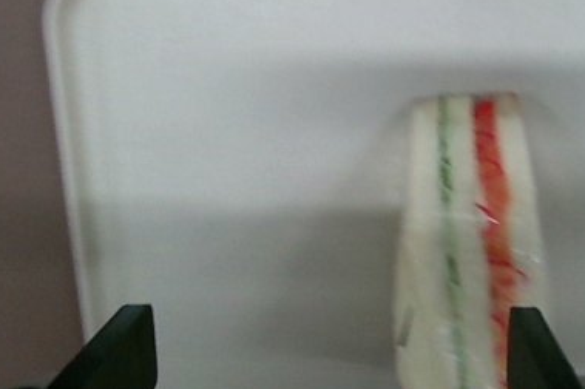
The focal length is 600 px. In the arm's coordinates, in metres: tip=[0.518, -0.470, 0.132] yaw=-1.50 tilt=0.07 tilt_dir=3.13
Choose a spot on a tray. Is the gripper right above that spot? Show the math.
Tray: at (233, 94)
Spot straight below the gripper: (355, 169)
Gap right in the picture ≈ -0.057 m
Gap up in the picture ≈ 0.037 m
Picture right, in the arm's axes = (cos(yaw), sin(yaw)) = (cos(-1.50), sin(-1.50)) = (0.071, -0.997)
Picture up, in the arm's axes = (-sin(yaw), cos(yaw)) = (0.997, 0.071)
Move = gap right * picture right + gap up * picture up = -0.057 * (0.071, -0.997) + 0.037 * (0.997, 0.071) = (0.033, 0.059) m
Goal = tip + move = (0.518, -0.470) + (0.033, 0.059) = (0.551, -0.411) m
Length of the move = sqrt(0.033^2 + 0.059^2) = 0.068 m
Lined up (within 0.02 m)? 0.068 >= 0.02, so no
